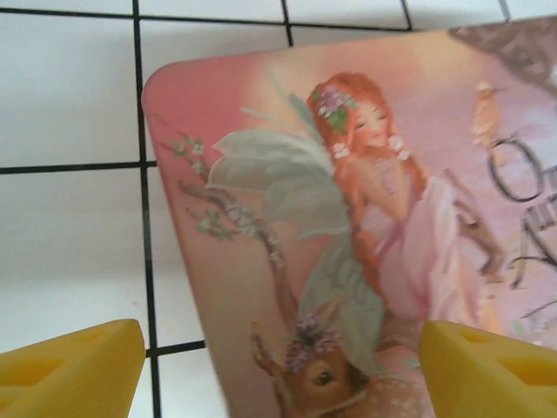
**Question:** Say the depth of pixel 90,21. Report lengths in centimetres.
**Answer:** roughly 20.7 centimetres

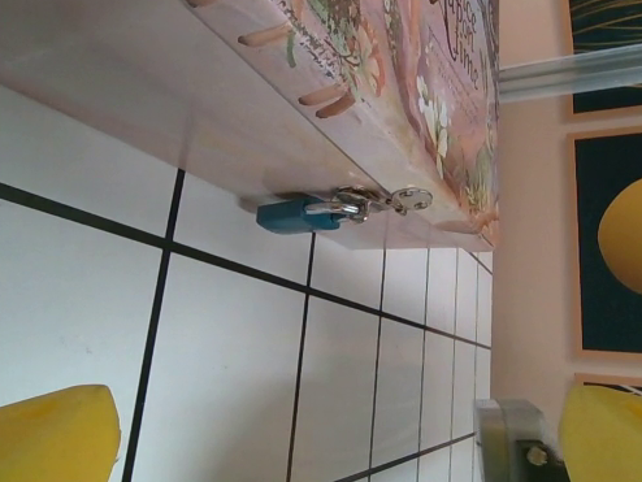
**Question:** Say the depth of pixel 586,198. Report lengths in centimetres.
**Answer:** roughly 72.7 centimetres

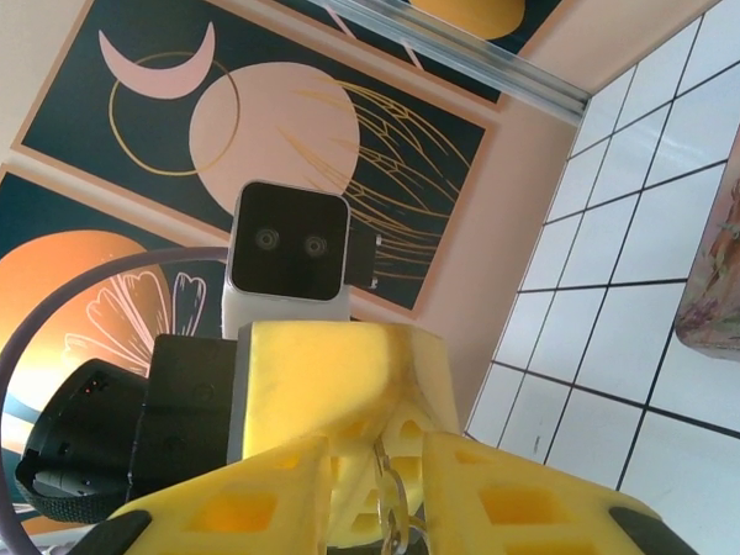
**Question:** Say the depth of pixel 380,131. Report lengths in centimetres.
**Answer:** roughly 74.1 centimetres

